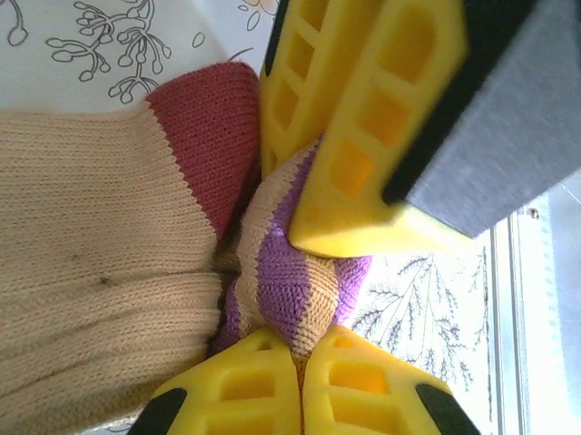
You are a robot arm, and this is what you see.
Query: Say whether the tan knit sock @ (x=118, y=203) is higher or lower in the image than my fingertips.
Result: Higher
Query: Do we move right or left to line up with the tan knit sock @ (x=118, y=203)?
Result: Left
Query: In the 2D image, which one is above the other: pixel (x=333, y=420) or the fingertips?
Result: The fingertips
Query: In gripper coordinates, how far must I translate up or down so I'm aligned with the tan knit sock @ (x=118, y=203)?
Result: 3.8cm up
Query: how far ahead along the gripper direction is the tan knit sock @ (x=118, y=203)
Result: 0.9cm
